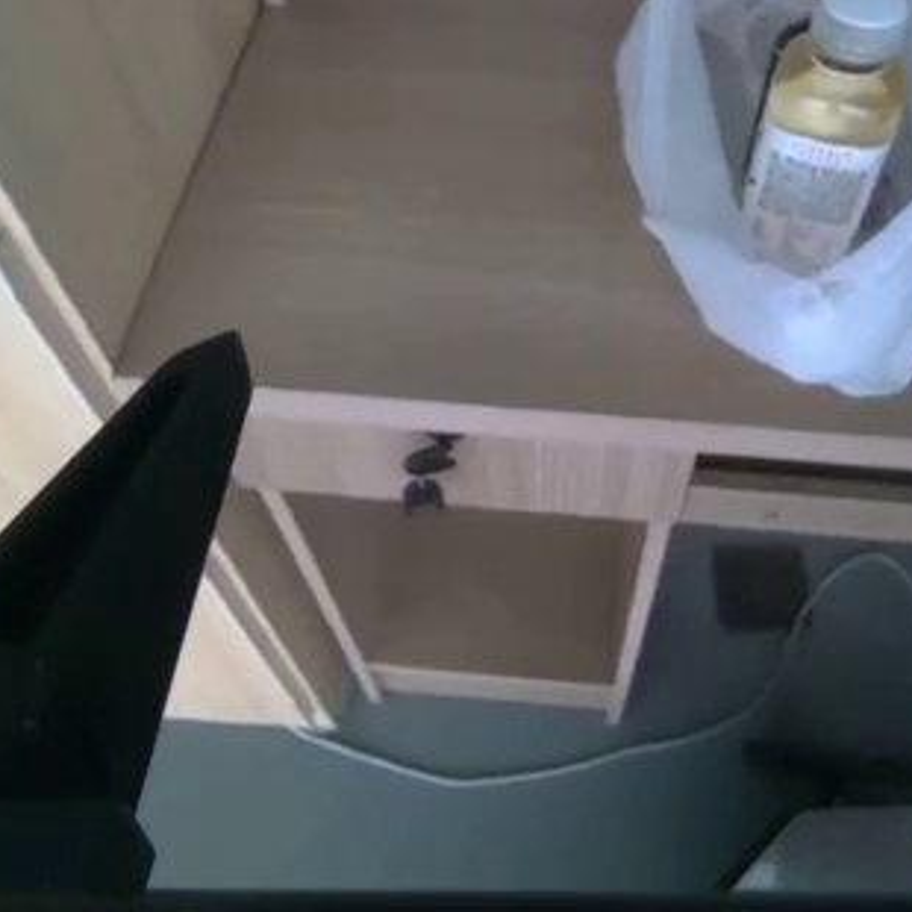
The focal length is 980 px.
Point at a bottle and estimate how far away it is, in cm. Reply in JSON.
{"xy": [828, 130], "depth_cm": 43.8}
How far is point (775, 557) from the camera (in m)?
1.220
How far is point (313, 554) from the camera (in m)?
0.789
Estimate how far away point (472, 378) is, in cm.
52.0
